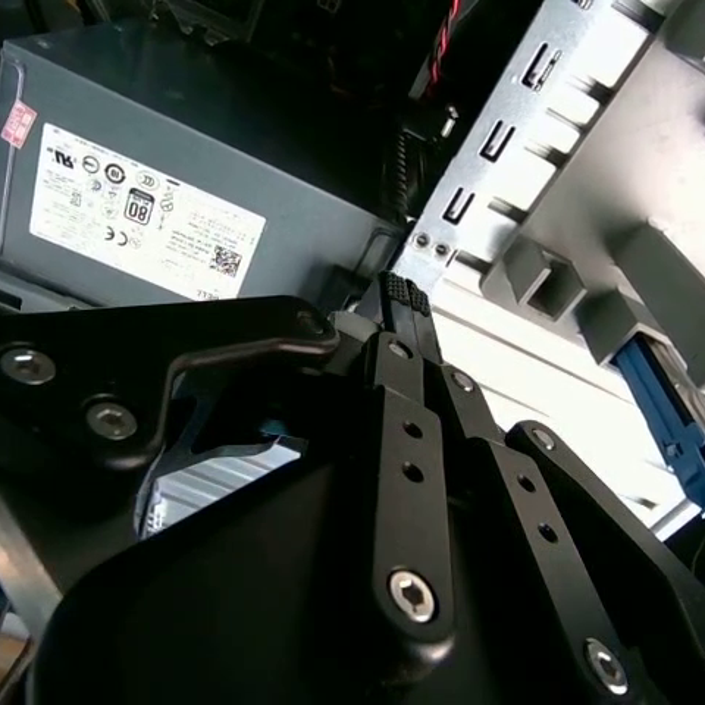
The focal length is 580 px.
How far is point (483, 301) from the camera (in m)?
0.393
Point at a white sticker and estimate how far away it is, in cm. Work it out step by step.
Pixel: (105, 206)
Edge pixels: (37, 177), (248, 265)
Size in pixels = √((248 - 37)² + (265 - 177)²) = 229 px
True size ≈ 7.7 cm
Depth = focal length × true size / size in pixels = 580 × 7.7 / 229 = 19.5 cm
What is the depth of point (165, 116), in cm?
18.5
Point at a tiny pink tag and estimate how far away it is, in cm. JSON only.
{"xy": [19, 121], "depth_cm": 18.7}
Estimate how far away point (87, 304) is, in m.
0.220
